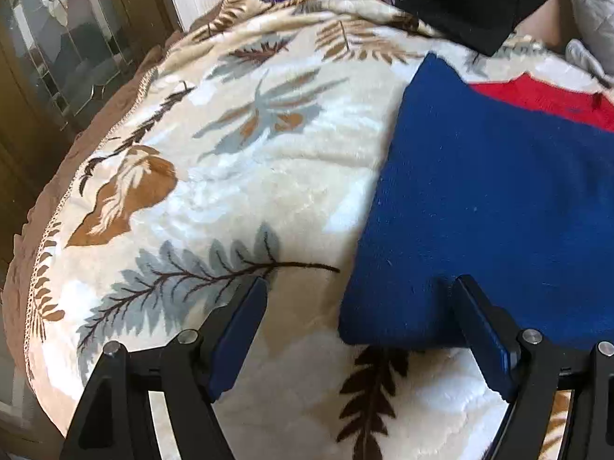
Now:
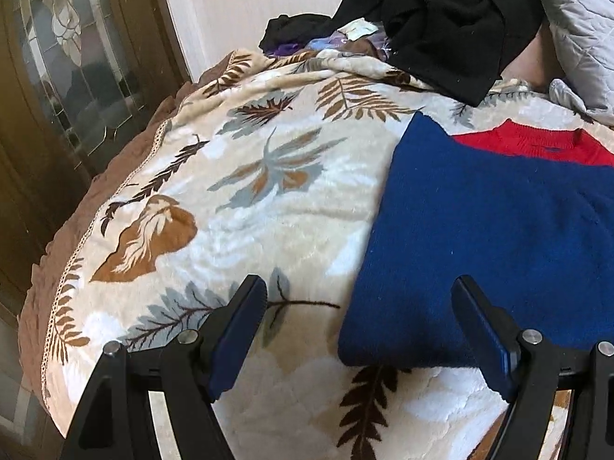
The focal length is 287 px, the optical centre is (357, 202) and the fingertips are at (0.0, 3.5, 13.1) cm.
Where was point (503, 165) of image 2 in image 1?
[522, 120]
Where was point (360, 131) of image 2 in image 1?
[363, 72]
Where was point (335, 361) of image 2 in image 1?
[333, 338]
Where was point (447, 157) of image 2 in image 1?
[462, 106]
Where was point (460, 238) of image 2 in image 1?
[479, 195]
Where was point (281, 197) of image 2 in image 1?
[272, 140]
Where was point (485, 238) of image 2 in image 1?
[510, 195]
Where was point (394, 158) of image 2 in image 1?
[403, 104]
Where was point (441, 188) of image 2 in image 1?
[458, 135]
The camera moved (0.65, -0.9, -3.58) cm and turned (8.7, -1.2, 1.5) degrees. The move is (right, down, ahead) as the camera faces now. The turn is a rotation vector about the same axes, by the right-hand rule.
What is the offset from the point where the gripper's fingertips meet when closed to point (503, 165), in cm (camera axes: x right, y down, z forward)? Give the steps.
Same point in image 1: (522, 120)
Lens distortion: too large to triangulate
Depth by eye ≈ 26.3 cm
Right of the camera ≈ 14.8 cm
Down from the camera ≈ -3.8 cm
Offset = (right, down, depth) - fingertips = (14.8, -3.8, 26.3) - (0.0, 3.5, 13.1) = (14.8, -7.3, 13.2) cm
Would the fingertips close on that exact spot? no
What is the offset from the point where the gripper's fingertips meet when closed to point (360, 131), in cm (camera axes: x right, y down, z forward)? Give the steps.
Same point in image 1: (363, 72)
Lens distortion: too large to triangulate
Depth by eye ≈ 34.9 cm
Right of the camera ≈ 0.4 cm
Down from the camera ≈ -8.9 cm
Offset = (right, down, depth) - fingertips = (0.4, -8.9, 34.9) - (0.0, 3.5, 13.1) = (0.4, -12.4, 21.8) cm
Would the fingertips close on that exact spot? no
